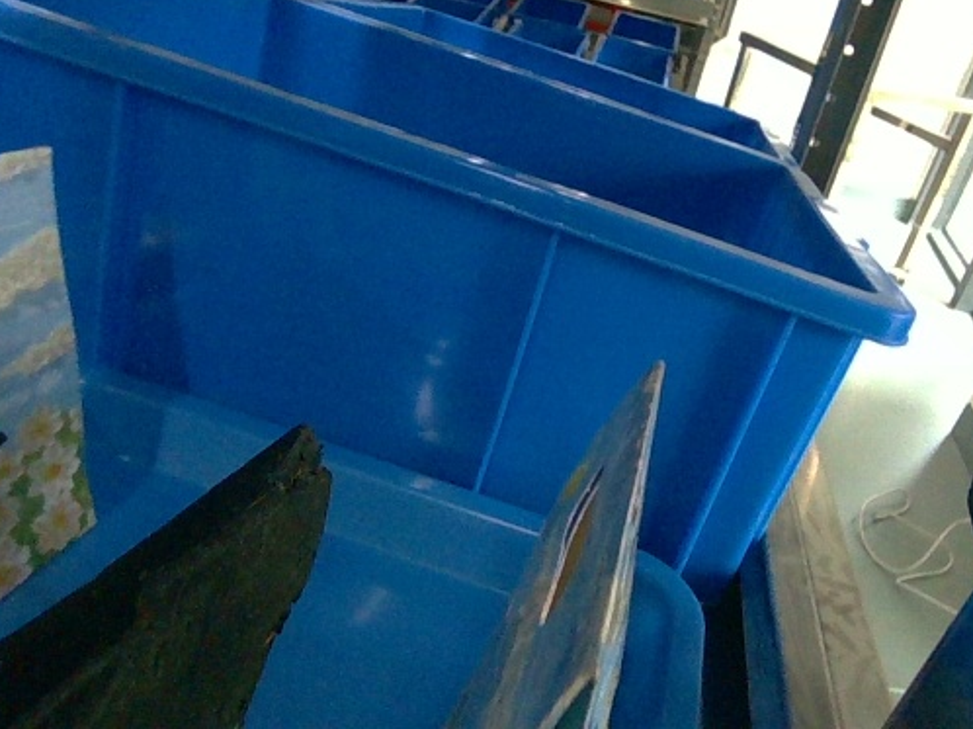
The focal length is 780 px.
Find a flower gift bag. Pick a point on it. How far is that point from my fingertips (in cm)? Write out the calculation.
Where the fingertips would meet: at (643, 451), depth ≈ 10.1 cm
Flower gift bag: at (14, 495), depth ≈ 27.3 cm
Forward = object depth - fingertip depth = 27.3 - 10.1 = 17.2 cm
Right of the fingertips ≈ -20.4 cm
Down from the fingertips ≈ 5.5 cm
Distance = √(forward² + right² + down²) = √(17.2² + (-20.4)² + 5.5²) = 27.2 cm
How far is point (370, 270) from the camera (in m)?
0.318
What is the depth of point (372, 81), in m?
0.696
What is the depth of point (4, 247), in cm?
25.2
